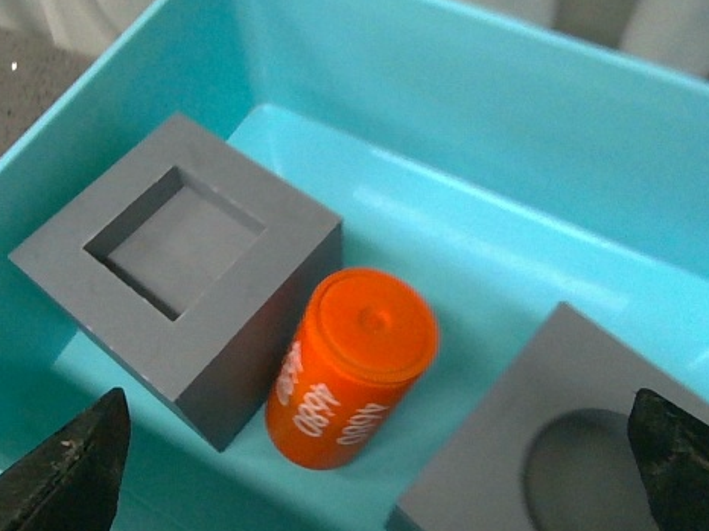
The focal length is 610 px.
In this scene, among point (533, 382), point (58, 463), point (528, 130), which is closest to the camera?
point (58, 463)

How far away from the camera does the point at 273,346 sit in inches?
9.21

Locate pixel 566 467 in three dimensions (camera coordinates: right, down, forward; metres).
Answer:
(0.065, 0.062, 0.190)

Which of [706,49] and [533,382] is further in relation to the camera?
[706,49]

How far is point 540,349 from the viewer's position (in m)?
0.201

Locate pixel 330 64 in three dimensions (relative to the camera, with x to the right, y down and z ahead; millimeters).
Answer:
(-12, -102, 308)

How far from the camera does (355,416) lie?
0.196 meters

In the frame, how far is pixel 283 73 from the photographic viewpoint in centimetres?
33.0

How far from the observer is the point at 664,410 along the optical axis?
0.095 meters

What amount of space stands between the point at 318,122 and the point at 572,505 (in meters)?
0.241

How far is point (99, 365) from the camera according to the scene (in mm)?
279

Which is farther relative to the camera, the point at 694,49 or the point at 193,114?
the point at 193,114

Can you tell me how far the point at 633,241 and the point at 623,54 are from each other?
100mm

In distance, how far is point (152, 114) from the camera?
0.278 m

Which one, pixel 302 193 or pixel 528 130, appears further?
pixel 528 130

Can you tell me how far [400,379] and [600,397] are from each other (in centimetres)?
6.6

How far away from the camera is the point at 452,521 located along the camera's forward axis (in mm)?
175

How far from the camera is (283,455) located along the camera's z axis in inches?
10.20

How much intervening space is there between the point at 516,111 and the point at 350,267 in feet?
0.349

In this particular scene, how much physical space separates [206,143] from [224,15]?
9.3cm

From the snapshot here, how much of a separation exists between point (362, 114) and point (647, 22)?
143 mm

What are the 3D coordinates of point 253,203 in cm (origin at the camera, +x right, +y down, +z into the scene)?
(-3.8, -2.4, 22.8)

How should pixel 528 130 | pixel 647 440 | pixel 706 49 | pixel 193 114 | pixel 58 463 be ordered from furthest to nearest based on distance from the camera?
pixel 193 114 > pixel 528 130 > pixel 706 49 > pixel 647 440 > pixel 58 463
